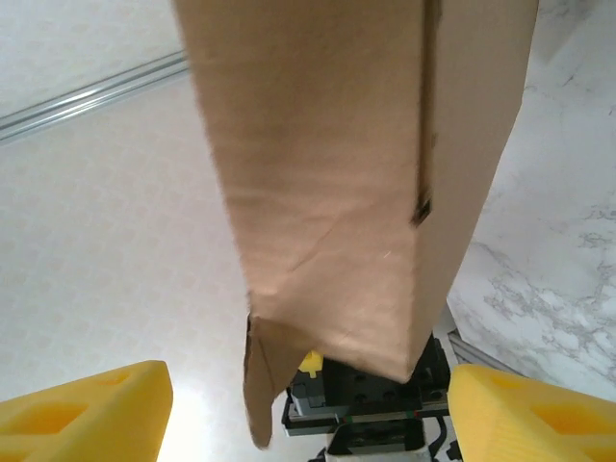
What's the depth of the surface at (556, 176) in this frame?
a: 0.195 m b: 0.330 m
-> b
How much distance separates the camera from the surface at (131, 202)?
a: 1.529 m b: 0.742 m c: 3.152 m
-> b
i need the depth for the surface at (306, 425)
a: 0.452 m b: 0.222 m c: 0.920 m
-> b
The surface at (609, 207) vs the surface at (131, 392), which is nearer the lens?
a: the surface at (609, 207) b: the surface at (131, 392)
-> b
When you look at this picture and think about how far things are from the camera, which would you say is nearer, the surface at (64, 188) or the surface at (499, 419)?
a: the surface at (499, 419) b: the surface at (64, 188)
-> a
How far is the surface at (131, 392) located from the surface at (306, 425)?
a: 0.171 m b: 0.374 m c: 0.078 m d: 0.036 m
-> a
